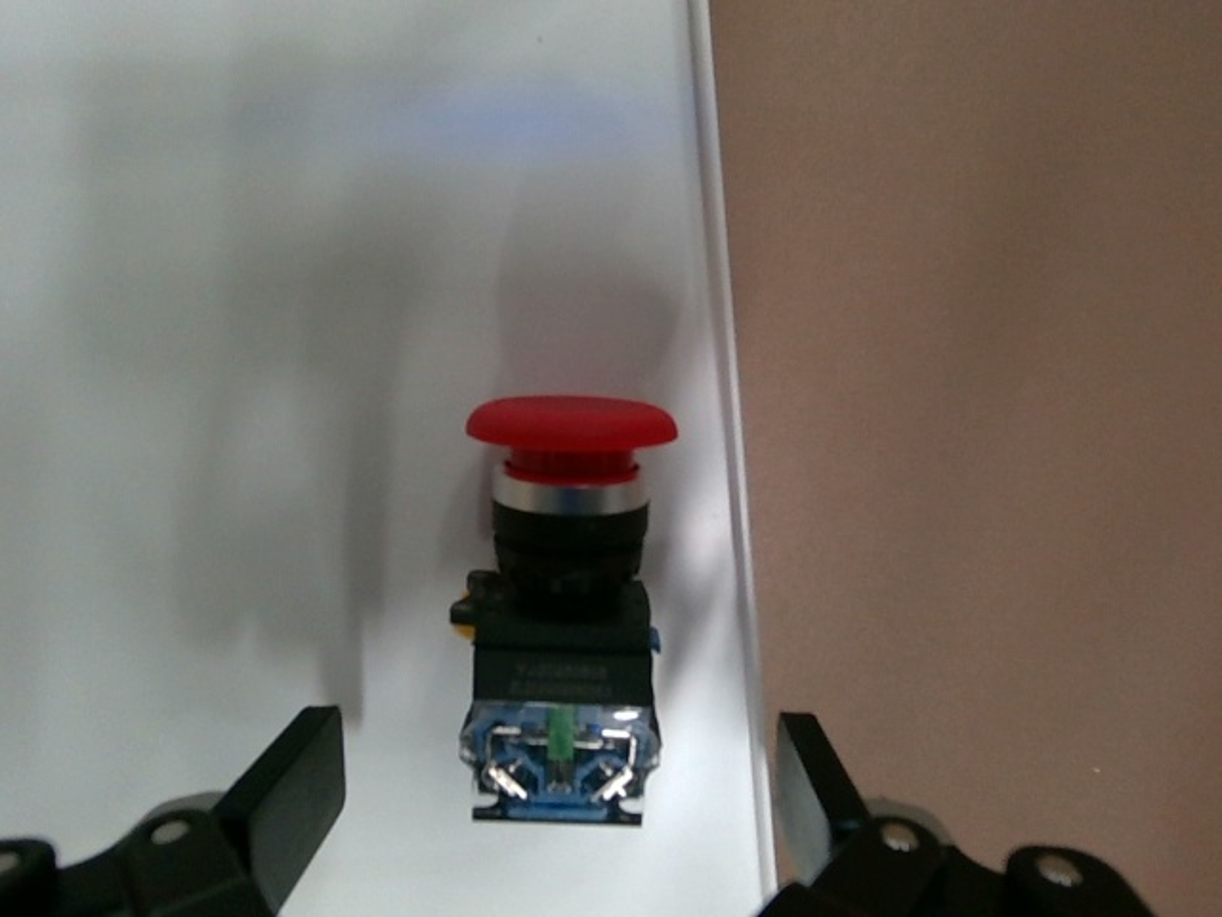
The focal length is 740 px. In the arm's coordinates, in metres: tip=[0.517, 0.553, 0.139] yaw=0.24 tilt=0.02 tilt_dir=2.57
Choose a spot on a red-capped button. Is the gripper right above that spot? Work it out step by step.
Red-capped button: pixel (562, 593)
Going straight down, the gripper lands at: (567, 730)
Gap right in the image ≈ 0.002 m
Gap up in the image ≈ 0.036 m
Image right, in the arm's axes = (cos(yaw), sin(yaw)) = (cos(0.24), sin(0.24)) = (0.971, 0.238)
Image up, in the arm's axes = (-sin(yaw), cos(yaw)) = (-0.238, 0.971)
Move = gap right × image right + gap up × image up = 0.002 × (0.971, 0.238) + 0.036 × (-0.238, 0.971) = (-0.007, 0.035) m
Goal = tip + move = (0.517, 0.553) + (-0.007, 0.035) = (0.510, 0.588) m
Length of the move = √((-0.007)² + 0.035²) = 0.036 m
Lined up (within 0.02 m)? 0.036 ≥ 0.02, so no
